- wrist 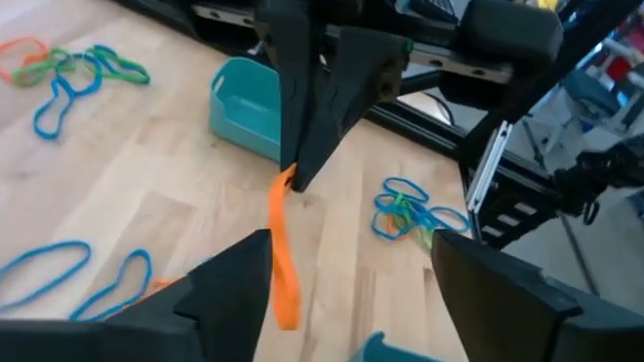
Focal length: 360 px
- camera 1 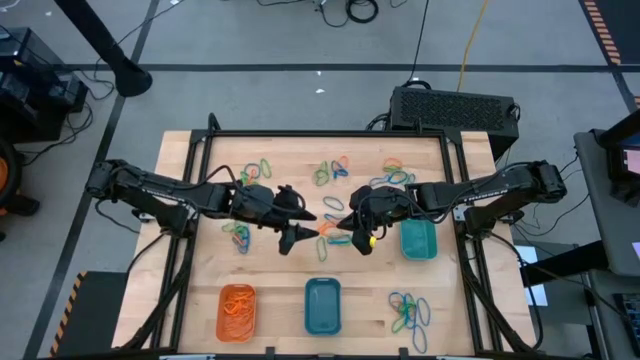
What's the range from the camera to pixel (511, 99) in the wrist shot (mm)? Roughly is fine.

176mm

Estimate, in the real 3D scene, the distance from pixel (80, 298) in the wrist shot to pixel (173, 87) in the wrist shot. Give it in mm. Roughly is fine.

284mm

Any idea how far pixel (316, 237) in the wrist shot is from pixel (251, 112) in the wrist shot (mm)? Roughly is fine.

200mm

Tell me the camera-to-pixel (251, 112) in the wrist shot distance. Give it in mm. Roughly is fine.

490mm

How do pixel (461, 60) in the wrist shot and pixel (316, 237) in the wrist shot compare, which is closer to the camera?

pixel (461, 60) in the wrist shot

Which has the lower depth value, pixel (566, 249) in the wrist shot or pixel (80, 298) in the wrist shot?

pixel (80, 298) in the wrist shot

